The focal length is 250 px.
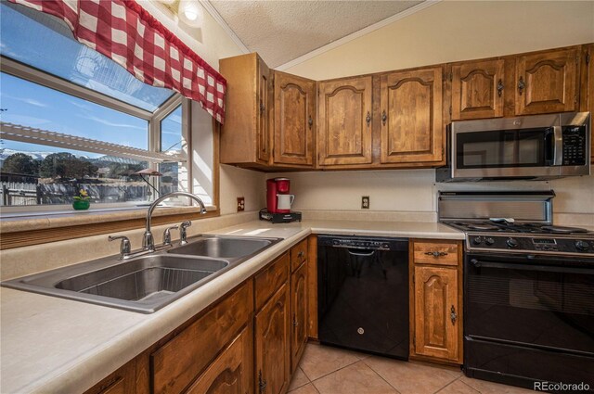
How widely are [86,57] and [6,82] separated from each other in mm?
333

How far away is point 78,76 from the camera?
1.12 meters

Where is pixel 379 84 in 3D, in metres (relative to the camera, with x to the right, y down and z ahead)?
(0.65, -0.88, 1.97)

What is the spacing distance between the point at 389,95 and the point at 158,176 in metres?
1.77

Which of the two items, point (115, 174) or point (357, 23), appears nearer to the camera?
point (115, 174)

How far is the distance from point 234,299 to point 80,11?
1.13 m

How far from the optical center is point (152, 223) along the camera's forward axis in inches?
50.6

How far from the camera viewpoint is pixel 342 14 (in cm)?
205

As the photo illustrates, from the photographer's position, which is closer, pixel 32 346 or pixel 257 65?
pixel 32 346

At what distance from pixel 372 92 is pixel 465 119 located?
696 mm

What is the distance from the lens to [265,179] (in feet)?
8.52

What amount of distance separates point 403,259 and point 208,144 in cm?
153

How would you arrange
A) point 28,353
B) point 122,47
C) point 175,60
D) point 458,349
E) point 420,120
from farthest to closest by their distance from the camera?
1. point 420,120
2. point 458,349
3. point 175,60
4. point 122,47
5. point 28,353

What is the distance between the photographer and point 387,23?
2.26 metres

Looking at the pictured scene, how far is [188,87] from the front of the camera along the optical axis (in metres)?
1.39

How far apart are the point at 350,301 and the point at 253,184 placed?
1308mm

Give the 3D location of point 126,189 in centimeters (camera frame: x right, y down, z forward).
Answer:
(-93, -4, 138)

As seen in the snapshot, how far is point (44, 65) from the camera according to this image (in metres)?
1.00

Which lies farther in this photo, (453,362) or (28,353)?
(453,362)

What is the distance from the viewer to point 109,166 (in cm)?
126

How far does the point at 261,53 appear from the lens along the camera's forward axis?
2293 millimetres

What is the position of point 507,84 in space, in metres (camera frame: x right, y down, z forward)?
(1.46, -0.78, 1.75)

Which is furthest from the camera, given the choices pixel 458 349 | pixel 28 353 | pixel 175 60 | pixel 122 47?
pixel 458 349
